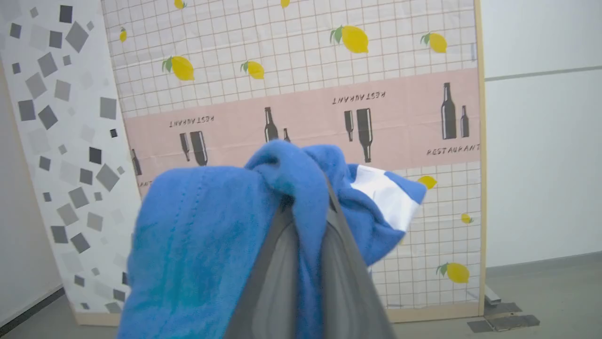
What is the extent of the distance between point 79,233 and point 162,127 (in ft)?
2.06

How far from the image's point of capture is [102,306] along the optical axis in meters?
1.00

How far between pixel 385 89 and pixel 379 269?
0.65m

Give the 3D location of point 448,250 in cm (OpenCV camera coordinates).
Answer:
(53.9, 32.7, 81.5)

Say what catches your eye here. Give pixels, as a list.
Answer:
- garment [202,244]

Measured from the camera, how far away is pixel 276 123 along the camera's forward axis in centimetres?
79.7

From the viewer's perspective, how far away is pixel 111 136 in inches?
33.53

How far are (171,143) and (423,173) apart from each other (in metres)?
0.90

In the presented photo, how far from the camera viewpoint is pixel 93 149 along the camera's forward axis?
867mm

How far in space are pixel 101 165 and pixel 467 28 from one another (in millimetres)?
1392

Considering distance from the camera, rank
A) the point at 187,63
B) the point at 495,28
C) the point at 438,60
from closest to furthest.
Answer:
the point at 438,60 → the point at 187,63 → the point at 495,28

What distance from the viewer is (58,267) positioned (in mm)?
981

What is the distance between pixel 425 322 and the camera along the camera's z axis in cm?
86.9

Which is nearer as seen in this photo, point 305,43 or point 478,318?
point 305,43

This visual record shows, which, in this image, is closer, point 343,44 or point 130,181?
point 343,44

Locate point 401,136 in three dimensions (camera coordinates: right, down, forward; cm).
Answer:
(34.3, -8.2, 77.3)

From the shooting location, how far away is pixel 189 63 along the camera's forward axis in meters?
0.79

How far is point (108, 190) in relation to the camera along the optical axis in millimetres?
891
